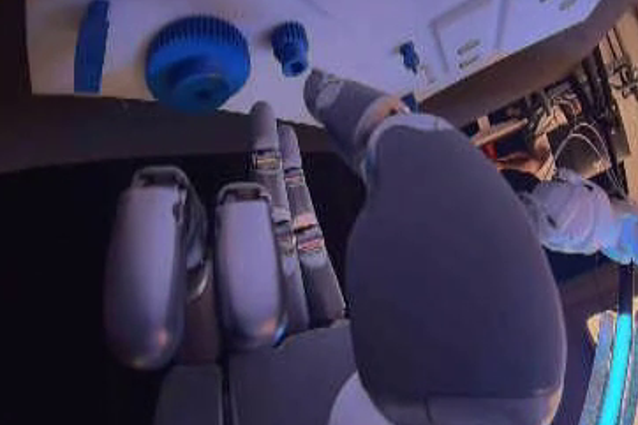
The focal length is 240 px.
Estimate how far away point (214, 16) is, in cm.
9.7
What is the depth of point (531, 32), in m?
0.205
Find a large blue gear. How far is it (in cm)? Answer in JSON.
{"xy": [198, 60], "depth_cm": 10.1}
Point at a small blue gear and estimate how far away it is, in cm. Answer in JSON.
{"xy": [291, 41], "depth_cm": 12.2}
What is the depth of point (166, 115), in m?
0.154
